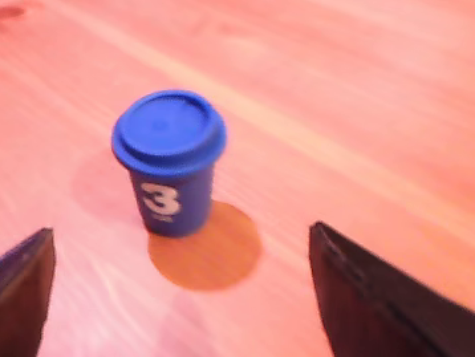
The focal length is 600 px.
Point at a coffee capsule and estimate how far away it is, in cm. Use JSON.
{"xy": [167, 166], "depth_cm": 17.7}
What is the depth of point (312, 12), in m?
0.311
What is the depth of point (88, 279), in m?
0.193
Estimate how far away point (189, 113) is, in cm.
18.9
